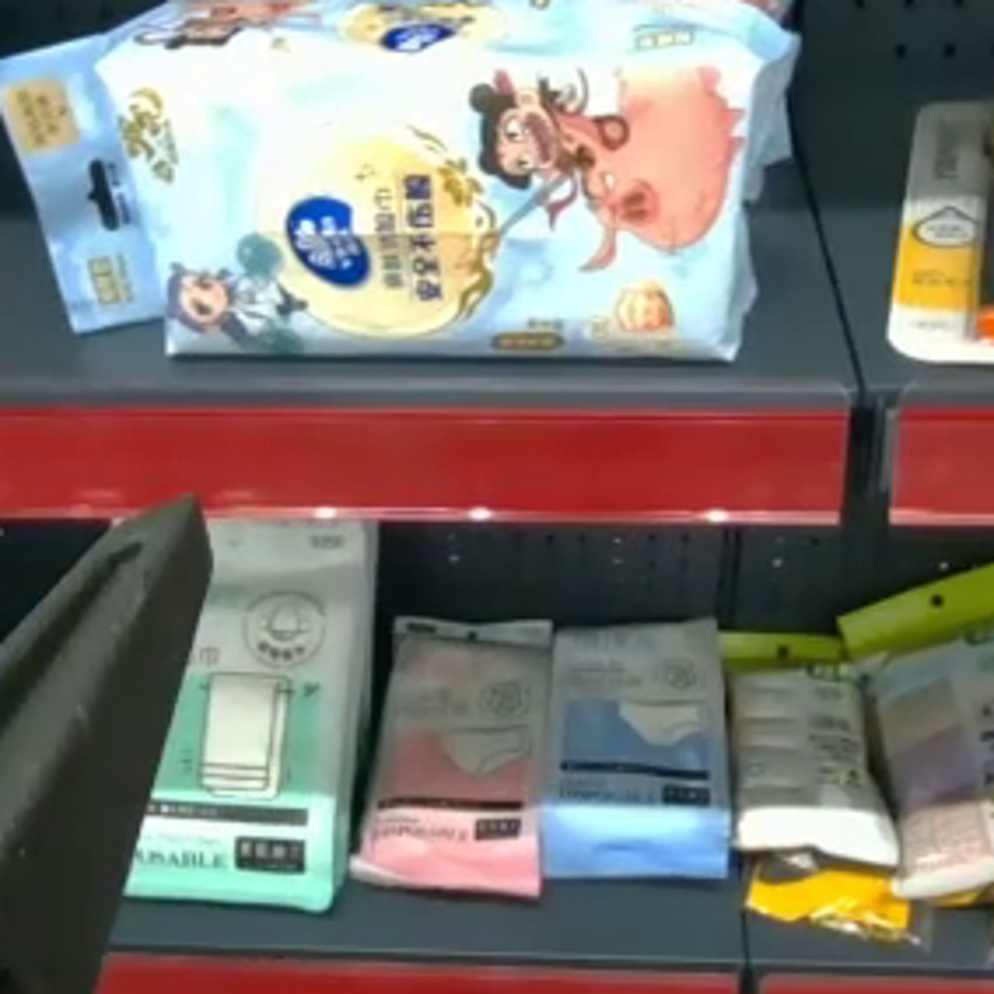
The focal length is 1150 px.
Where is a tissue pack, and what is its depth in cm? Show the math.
Position in the image: (442, 176)
Edges: (131, 176), (754, 176)
Size in pixels = 754 − 131 = 623 px
Actual size ≈ 19.2 cm
Distance = focal length × actual size / size in pixels = 1150 × 19.2 / 623 = 35.4 cm
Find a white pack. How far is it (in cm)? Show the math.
Position in the image: (810, 803)
Edges: (736, 771), (866, 765)
Size in pixels = √((866 − 736)² + (771 − 765)²) = 130 px
Actual size ≈ 8.6 cm
Distance = focal length × actual size / size in pixels = 1150 × 8.6 / 130 = 76.1 cm
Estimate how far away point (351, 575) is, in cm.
72.0
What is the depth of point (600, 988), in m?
0.677
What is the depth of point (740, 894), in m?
0.695
